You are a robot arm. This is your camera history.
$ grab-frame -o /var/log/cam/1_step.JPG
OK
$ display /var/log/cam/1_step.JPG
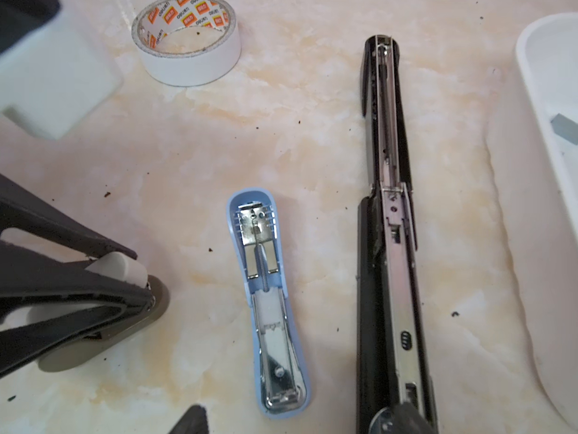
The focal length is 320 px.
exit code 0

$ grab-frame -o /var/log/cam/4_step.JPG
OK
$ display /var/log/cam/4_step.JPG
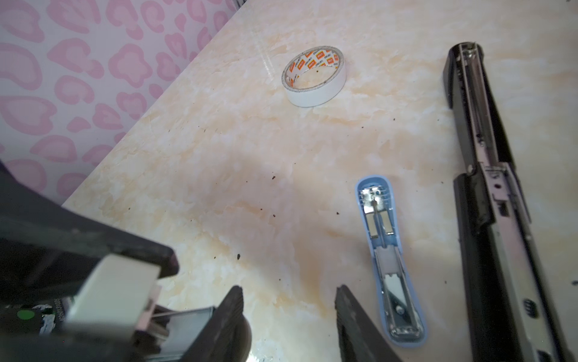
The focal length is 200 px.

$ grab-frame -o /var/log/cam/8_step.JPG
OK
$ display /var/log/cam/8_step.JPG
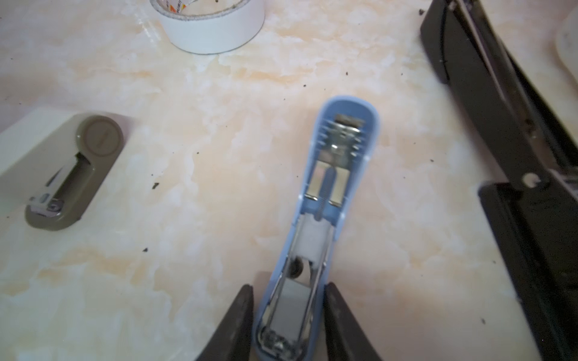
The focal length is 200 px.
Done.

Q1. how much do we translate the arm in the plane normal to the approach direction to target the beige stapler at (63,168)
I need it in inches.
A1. Left by 4.8 inches and up by 1.7 inches

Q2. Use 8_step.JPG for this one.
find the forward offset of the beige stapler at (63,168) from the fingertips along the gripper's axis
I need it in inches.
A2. 1.7 inches

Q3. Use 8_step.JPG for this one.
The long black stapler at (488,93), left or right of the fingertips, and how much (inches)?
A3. Right by 4.5 inches

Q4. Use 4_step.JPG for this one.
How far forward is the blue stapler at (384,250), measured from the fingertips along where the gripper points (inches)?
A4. 2.2 inches

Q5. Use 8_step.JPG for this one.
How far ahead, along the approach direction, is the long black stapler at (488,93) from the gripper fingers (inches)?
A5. 2.3 inches

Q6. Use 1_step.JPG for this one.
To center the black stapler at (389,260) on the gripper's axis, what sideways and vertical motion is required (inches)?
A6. Right by 2.0 inches and up by 0.1 inches

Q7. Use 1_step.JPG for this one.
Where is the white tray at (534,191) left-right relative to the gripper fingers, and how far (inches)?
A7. Right by 5.0 inches

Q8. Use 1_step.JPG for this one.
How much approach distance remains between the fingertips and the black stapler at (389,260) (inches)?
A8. 3.3 inches

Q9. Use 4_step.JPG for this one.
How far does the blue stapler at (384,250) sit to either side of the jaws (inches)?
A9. Right by 3.1 inches

